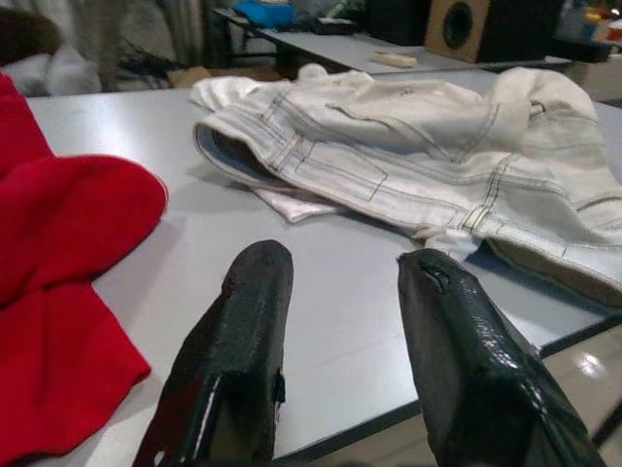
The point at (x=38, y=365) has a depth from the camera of 7.6 in.
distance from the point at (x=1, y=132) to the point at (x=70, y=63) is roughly 46.2 in
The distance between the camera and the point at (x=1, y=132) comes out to 9.9 in.
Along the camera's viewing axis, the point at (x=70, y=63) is 46.8 in out.
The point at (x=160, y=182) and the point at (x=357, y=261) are 6.9 in apart.
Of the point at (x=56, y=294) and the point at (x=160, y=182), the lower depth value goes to the point at (x=56, y=294).
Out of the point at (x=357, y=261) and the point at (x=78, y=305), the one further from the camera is the point at (x=357, y=261).
